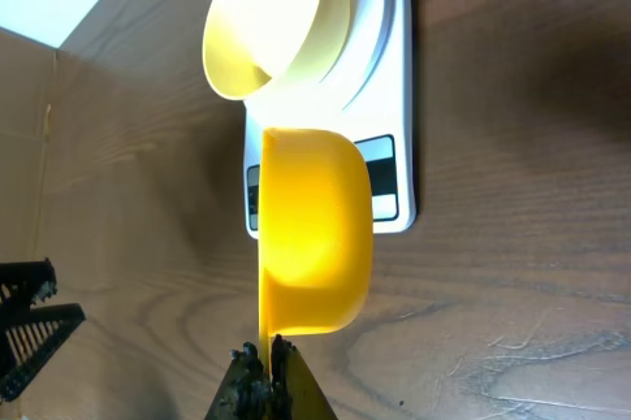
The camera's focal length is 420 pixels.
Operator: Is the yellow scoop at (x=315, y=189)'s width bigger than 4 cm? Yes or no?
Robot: No.
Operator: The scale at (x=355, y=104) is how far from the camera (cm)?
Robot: Estimated at 28.9 cm.
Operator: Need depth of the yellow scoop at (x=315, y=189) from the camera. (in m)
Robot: The camera is 0.101 m from the yellow scoop at (x=315, y=189).
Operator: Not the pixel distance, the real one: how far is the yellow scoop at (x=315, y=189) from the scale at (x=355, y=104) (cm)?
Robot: Around 21.0 cm, point to point.
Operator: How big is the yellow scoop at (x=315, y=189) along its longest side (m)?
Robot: My estimate is 0.051 m.
